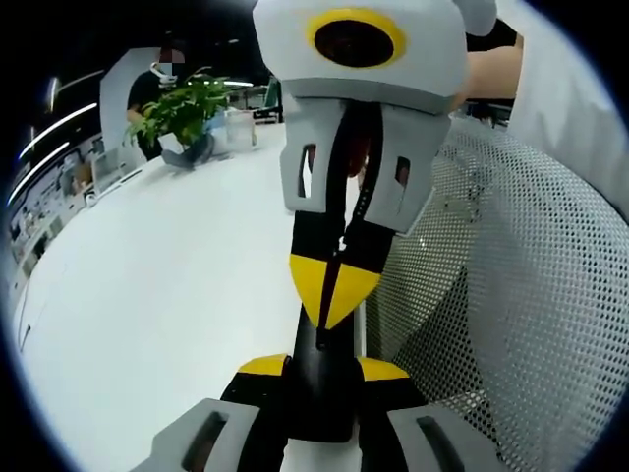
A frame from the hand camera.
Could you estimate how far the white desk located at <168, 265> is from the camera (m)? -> 0.188 m
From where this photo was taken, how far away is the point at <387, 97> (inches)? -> 2.6 in
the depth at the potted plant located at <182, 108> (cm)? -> 37.1 cm
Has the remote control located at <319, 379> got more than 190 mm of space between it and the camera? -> no
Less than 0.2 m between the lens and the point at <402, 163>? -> yes
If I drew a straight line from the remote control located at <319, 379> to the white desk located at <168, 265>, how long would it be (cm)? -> 20.5 cm
